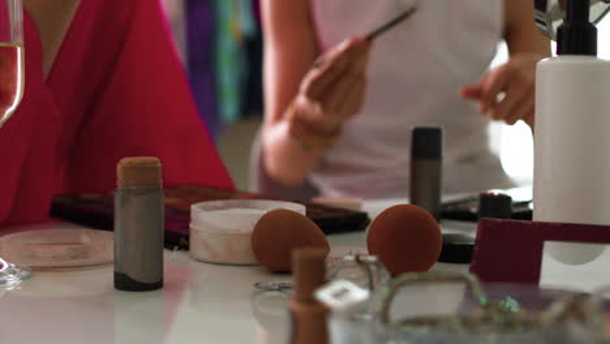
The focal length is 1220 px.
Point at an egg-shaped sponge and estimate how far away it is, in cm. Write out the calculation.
Pixel: (284, 239)
Opposite edges: (252, 246), (321, 229)
Apparent size = sqrt((321 - 252)^2 + (246 - 229)^2) = 71 px
True size: about 4.5 cm
Distance from the camera = focal length * true size / apparent size = 1220 * 4.5 / 71 = 77.3 cm
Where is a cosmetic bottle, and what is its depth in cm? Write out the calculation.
Pixel: (138, 224)
Opposite edges: (137, 291), (140, 158)
Apparent size = sqrt((140 - 137)^2 + (291 - 158)^2) = 133 px
True size: about 8.0 cm
Distance from the camera = focal length * true size / apparent size = 1220 * 8.0 / 133 = 73.4 cm
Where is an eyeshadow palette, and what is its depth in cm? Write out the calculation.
Pixel: (181, 211)
Opposite edges: (51, 209), (369, 219)
Apparent size = sqrt((369 - 51)^2 + (219 - 209)^2) = 318 px
True size: about 24.4 cm
Distance from the camera = focal length * true size / apparent size = 1220 * 24.4 / 318 = 93.6 cm
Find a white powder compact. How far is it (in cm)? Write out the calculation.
Pixel: (228, 228)
Opposite edges: (189, 245), (303, 205)
Apparent size = sqrt((303 - 189)^2 + (245 - 205)^2) = 121 px
True size: about 8.0 cm
Distance from the camera = focal length * true size / apparent size = 1220 * 8.0 / 121 = 80.7 cm
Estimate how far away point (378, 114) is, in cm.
138.7
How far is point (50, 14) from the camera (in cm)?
96.7
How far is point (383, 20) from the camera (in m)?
1.32
